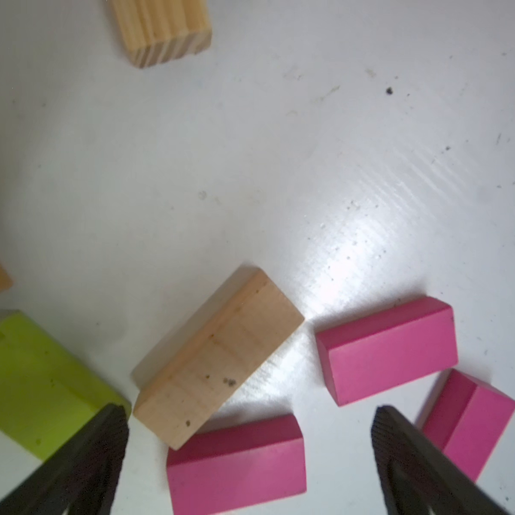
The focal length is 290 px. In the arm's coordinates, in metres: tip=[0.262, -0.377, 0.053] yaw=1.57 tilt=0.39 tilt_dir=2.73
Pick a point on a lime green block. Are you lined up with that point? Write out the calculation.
Lime green block: pixel (16, 378)
Spot straight below the gripper: (243, 384)
Gap right in the image ~ -0.083 m
Gap up in the image ~ 0.009 m
Image right, in the arm's axes = (cos(yaw), sin(yaw)) = (cos(1.57), sin(1.57)) = (0.001, 1.000)
Image up, in the arm's axes = (-sin(yaw), cos(yaw)) = (-1.000, 0.001)
Move = gap right * image right + gap up * image up = -0.083 * (0.001, 1.000) + 0.009 * (-1.000, 0.001) = (-0.009, -0.083) m
New position = tip + move = (0.262, -0.377) + (-0.009, -0.083) = (0.253, -0.460) m
Distance to move = sqrt((-0.009)**2 + (-0.083)**2) = 0.083 m
Lined up (within 0.02 m)? 0.083 >= 0.02, so no
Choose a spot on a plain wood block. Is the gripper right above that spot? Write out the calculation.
Plain wood block: pixel (254, 322)
Spot straight below the gripper: (243, 384)
Gap right in the image ~ 0.004 m
Gap up in the image ~ 0.024 m
Image right, in the arm's axes = (cos(yaw), sin(yaw)) = (cos(1.57), sin(1.57)) = (0.001, 1.000)
Image up, in the arm's axes = (-sin(yaw), cos(yaw)) = (-1.000, 0.001)
Move = gap right * image right + gap up * image up = 0.004 * (0.001, 1.000) + 0.024 * (-1.000, 0.001) = (-0.024, 0.004) m
New position = tip + move = (0.262, -0.377) + (-0.024, 0.004) = (0.238, -0.373) m
Distance to move = sqrt((-0.024)**2 + 0.004**2) = 0.024 m
Lined up (within 0.02 m)? 0.024 >= 0.02, so no
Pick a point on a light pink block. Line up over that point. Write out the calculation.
Light pink block: pixel (237, 467)
Spot straight below the gripper: (243, 384)
Gap right in the image ~ -0.003 m
Gap up in the image ~ -0.035 m
Image right, in the arm's axes = (cos(yaw), sin(yaw)) = (cos(1.57), sin(1.57)) = (0.001, 1.000)
Image up, in the arm's axes = (-sin(yaw), cos(yaw)) = (-1.000, 0.001)
Move = gap right * image right + gap up * image up = -0.003 * (0.001, 1.000) + (-0.035) * (-1.000, 0.001) = (0.035, -0.003) m
New position = tip + move = (0.262, -0.377) + (0.035, -0.003) = (0.297, -0.380) m
Distance to move = sqrt(0.035**2 + (-0.003)**2) = 0.035 m
Lined up already (within 0.02 m)? 0.035 >= 0.02, so no
